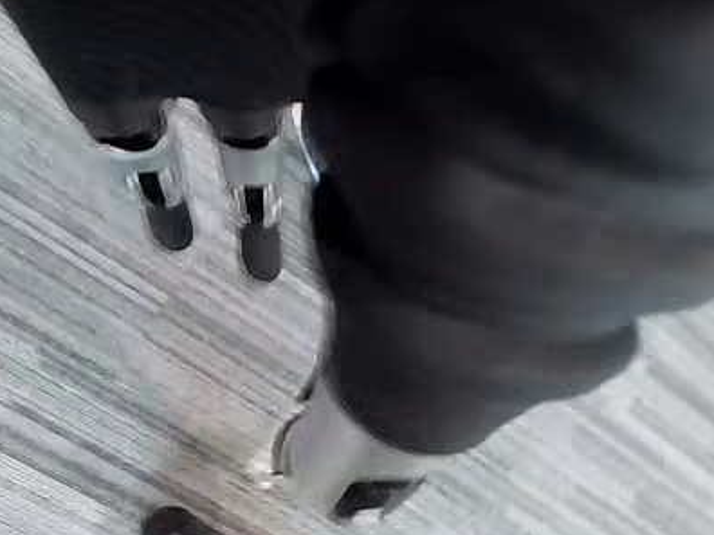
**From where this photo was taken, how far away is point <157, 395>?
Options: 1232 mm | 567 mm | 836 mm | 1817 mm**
567 mm

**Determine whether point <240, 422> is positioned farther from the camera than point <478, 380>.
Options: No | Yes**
Yes

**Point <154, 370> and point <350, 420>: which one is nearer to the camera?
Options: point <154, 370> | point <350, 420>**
point <350, 420>

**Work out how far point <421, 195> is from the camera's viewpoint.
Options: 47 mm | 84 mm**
84 mm

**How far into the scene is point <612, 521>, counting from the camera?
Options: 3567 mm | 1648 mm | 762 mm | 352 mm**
762 mm

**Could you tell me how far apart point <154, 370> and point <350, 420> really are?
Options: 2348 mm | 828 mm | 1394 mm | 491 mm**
491 mm

